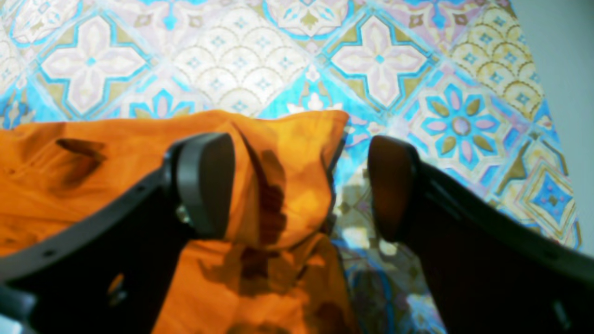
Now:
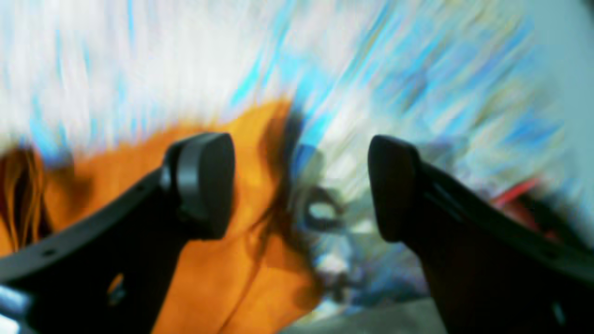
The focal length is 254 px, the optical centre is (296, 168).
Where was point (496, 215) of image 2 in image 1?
on the gripper
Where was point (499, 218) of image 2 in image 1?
on the gripper
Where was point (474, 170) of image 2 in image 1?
hidden
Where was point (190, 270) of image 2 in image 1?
[205, 285]
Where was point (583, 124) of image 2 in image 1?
out of view
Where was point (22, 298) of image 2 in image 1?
on the gripper
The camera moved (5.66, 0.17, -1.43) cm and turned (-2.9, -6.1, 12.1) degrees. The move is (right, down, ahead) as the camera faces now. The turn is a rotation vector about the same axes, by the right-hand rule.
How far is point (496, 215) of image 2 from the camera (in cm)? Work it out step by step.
Match in image 1: it moves with the camera, so can't triangulate
Depth by eye ≈ 6.1 cm
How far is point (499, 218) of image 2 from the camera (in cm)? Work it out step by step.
Match in image 1: it moves with the camera, so can't triangulate
Depth by eye ≈ 6.0 cm
